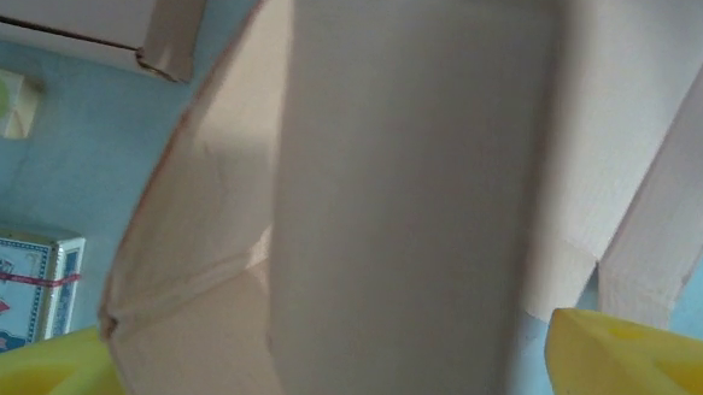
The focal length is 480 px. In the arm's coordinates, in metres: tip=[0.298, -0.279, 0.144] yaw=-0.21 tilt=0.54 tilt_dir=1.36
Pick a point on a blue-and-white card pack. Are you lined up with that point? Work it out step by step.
Blue-and-white card pack: at (23, 287)
Where the gripper would land: (363, 277)
Error right in the picture ≈ -0.144 m
Error up in the picture ≈ -0.009 m
Picture right, in the arm's axes = (cos(yaw), sin(yaw)) = (cos(-0.21), sin(-0.21)) = (0.978, -0.208)
Picture up, in the arm's axes = (-sin(yaw), cos(yaw)) = (0.208, 0.978)
Move = error right * picture right + error up * picture up = -0.144 * (0.978, -0.208) + (-0.009) * (0.208, 0.978) = (-0.143, 0.021) m
New position = tip + move = (0.298, -0.279) + (-0.143, 0.021) = (0.155, -0.258) m
Distance to move = sqrt((-0.143)^2 + 0.021^2) = 0.145 m
Lined up (within 0.02 m)? 0.145 >= 0.02, so no
